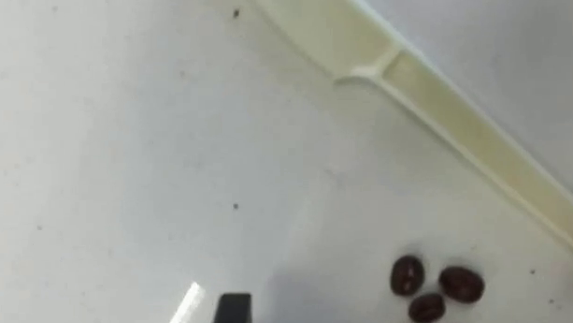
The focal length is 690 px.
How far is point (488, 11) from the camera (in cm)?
15.8
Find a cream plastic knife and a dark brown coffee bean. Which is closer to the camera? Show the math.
Cream plastic knife: at (319, 12), depth ≈ 15.5 cm
Dark brown coffee bean: at (460, 282), depth ≈ 17.8 cm
Depths: 15.5 < 17.8
Closer: cream plastic knife
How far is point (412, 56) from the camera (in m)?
0.16
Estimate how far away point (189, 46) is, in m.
0.16
